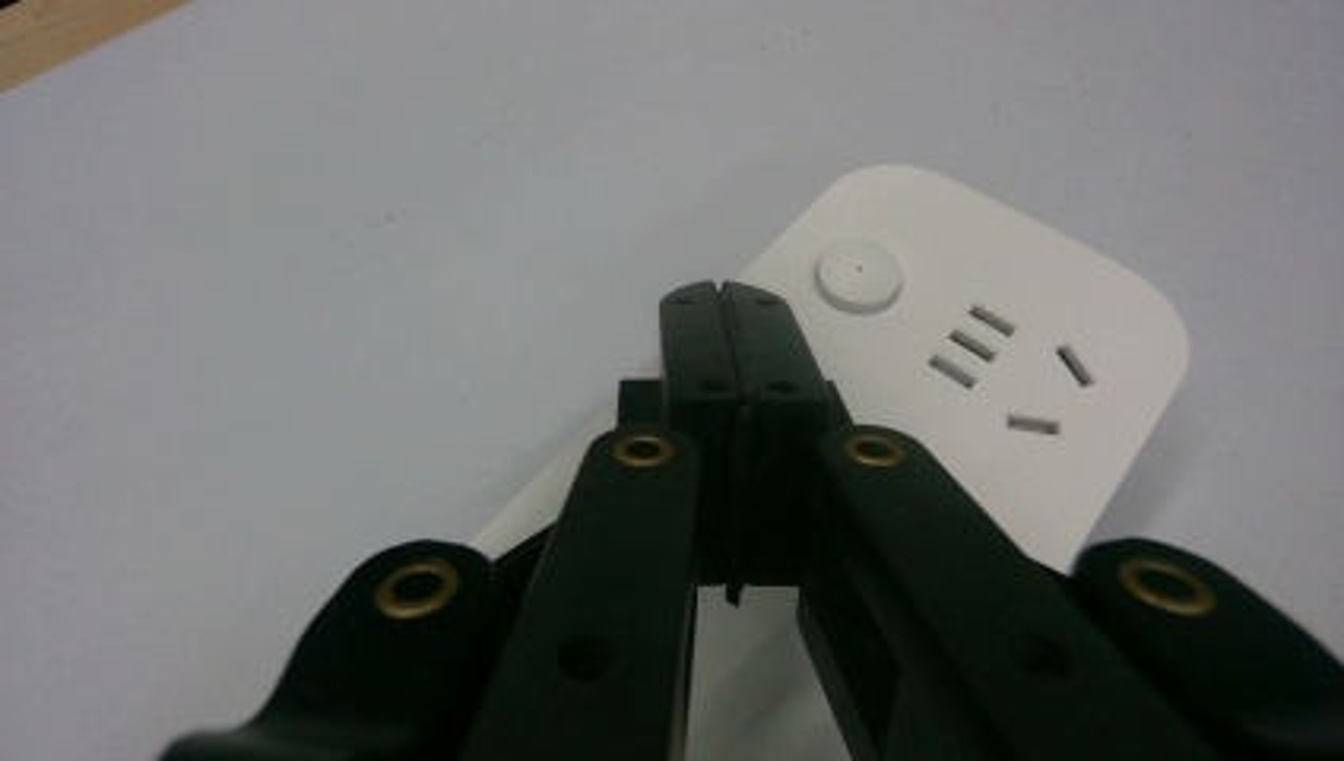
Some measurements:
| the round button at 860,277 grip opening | 0.015 m |
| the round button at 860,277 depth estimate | 0.120 m |
